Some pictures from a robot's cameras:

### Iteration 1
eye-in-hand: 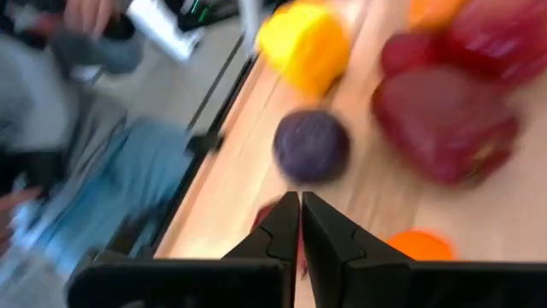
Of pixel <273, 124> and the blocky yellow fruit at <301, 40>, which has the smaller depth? The blocky yellow fruit at <301, 40>
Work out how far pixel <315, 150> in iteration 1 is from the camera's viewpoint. About 0.191 metres
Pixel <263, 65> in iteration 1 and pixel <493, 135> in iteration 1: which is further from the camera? Pixel <263, 65> in iteration 1

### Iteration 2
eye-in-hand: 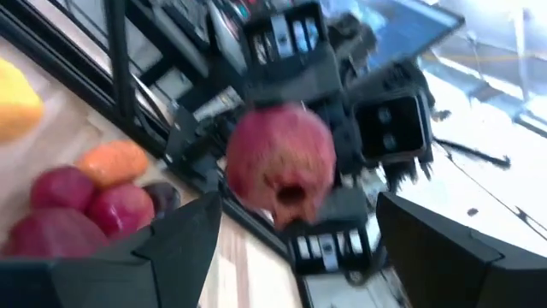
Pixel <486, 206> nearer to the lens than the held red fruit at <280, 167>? No

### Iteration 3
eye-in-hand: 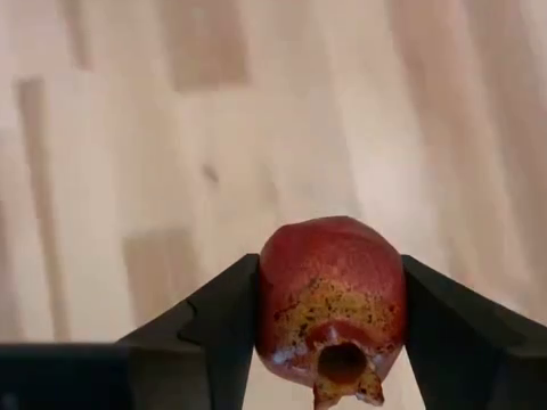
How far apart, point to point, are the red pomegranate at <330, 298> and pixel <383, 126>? About 0.152 metres
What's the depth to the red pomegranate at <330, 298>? About 0.086 metres
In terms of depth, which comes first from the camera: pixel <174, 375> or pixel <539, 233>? Pixel <174, 375>
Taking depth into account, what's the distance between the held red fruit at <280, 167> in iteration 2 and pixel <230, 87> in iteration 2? About 0.733 metres

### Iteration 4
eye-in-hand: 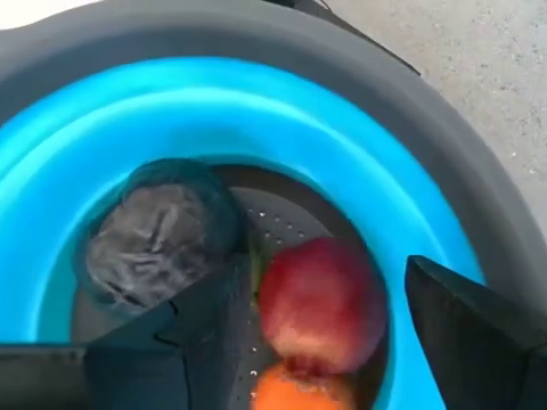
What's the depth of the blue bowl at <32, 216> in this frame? About 0.138 metres

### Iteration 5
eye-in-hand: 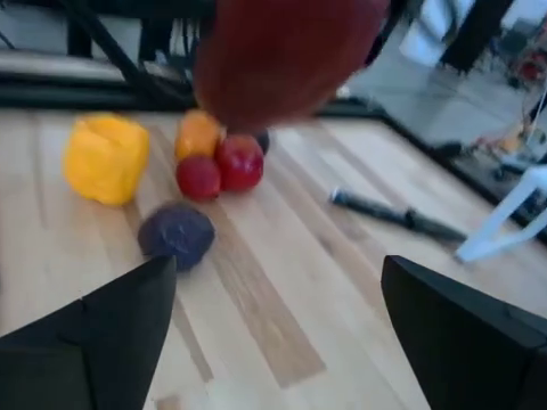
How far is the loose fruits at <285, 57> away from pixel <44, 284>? About 0.249 metres
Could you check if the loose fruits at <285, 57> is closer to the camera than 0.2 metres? Yes
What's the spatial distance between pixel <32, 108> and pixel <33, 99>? About 0.011 metres
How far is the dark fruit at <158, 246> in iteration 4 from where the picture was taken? About 0.121 metres
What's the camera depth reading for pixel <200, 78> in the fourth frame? About 0.122 metres
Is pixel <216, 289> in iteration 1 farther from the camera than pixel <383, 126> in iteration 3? No
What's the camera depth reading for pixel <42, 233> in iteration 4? About 0.141 metres
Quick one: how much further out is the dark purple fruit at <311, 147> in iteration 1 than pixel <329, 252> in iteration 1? About 0.122 metres
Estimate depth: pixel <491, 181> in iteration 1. About 0.164 metres
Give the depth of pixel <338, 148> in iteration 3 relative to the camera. About 0.212 metres
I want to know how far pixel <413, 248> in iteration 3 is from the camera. About 0.206 metres
